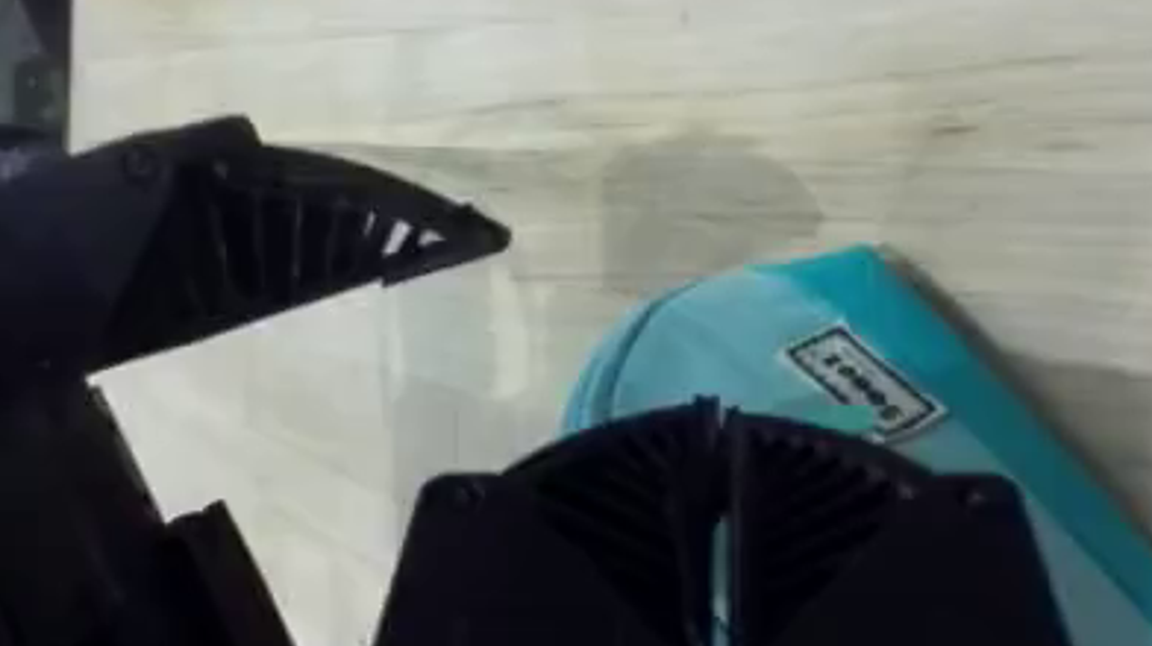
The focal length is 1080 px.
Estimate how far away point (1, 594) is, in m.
0.21
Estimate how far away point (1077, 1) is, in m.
0.25
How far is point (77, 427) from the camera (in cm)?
23.2
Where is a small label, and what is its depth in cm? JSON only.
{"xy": [830, 356], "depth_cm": 24.5}
